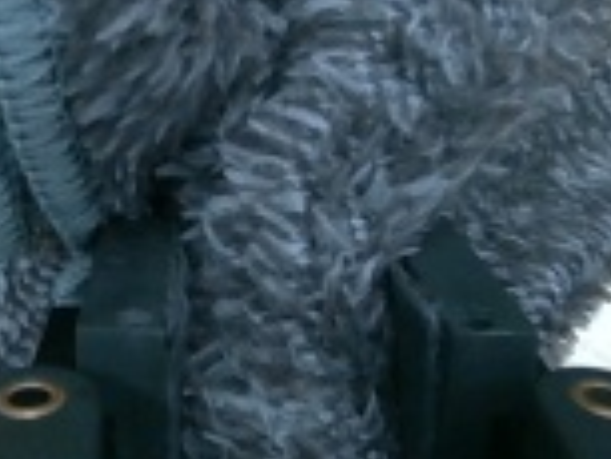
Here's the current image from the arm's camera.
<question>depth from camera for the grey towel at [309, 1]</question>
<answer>83 mm</answer>
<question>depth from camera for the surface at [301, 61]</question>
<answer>83 mm</answer>
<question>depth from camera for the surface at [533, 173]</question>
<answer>111 mm</answer>
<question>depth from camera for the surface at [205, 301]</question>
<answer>82 mm</answer>
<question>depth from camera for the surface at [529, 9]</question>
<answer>94 mm</answer>
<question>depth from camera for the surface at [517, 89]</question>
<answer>97 mm</answer>
